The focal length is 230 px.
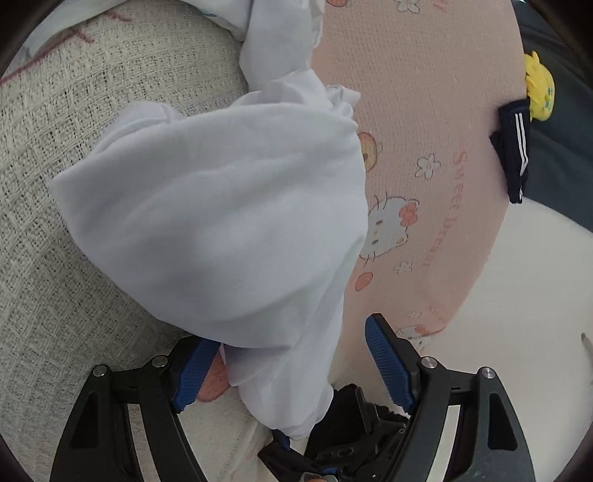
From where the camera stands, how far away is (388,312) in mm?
634

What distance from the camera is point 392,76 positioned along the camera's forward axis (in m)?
0.215

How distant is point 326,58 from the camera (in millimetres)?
183

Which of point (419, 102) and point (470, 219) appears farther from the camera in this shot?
point (470, 219)

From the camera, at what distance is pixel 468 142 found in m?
0.270

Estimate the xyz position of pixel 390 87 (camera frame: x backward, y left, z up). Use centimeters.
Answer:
(-22.6, -12.9, 22.2)

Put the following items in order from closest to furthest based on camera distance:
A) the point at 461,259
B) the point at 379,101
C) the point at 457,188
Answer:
the point at 379,101 → the point at 457,188 → the point at 461,259

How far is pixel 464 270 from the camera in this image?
0.497 meters

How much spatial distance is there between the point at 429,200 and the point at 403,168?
0.333 feet

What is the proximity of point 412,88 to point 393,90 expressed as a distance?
35mm

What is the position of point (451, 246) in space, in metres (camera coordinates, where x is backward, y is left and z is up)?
(-0.447, -0.375, 0.015)

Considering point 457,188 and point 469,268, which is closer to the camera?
point 457,188

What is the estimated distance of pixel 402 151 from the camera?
0.977 ft

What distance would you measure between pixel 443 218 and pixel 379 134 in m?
0.250

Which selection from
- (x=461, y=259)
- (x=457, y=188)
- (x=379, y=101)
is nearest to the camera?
(x=379, y=101)

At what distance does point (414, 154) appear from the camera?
301 mm

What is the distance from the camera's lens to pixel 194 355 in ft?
0.250

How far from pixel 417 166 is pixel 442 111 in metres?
0.109

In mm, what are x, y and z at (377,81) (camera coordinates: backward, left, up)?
(-219, -109, 224)

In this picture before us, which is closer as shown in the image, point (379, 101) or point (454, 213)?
point (379, 101)

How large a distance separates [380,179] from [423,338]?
666mm

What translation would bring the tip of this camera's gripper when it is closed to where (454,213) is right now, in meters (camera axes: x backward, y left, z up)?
(-0.253, -0.335, 0.116)

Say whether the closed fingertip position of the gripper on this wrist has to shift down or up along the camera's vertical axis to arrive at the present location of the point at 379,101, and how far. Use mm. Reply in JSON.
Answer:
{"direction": "up", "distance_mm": 237}

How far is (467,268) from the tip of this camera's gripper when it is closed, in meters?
0.597

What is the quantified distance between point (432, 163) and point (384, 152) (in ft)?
0.337

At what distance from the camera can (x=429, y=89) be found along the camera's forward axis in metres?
0.222
